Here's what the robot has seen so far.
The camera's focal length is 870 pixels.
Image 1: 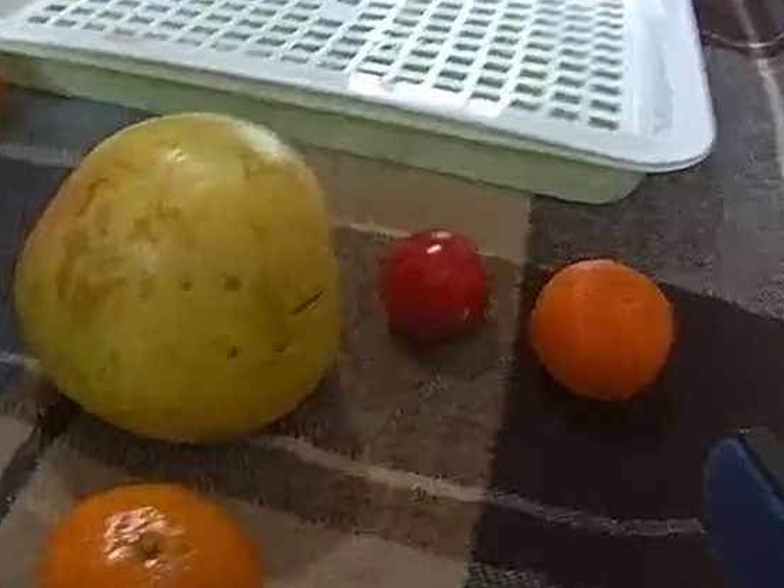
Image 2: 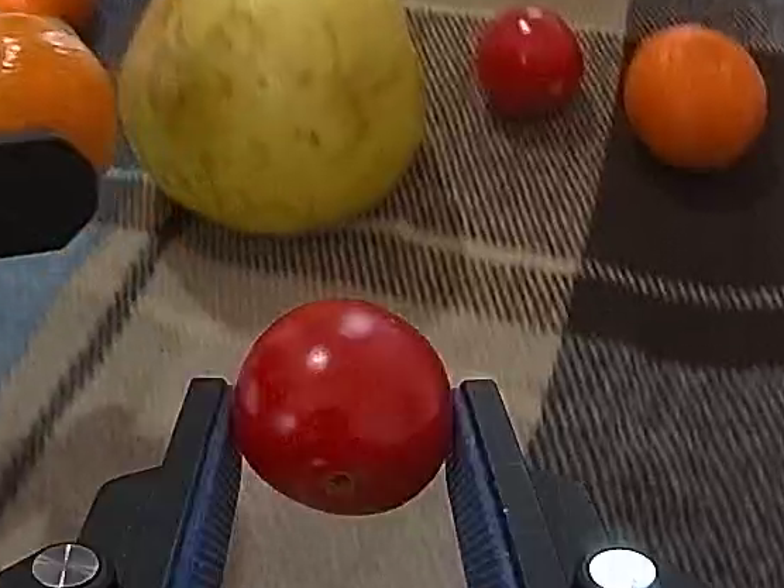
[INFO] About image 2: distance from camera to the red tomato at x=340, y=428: 10.5 centimeters
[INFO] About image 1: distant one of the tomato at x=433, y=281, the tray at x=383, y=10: the tray
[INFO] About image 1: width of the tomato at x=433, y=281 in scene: 2.9 centimeters
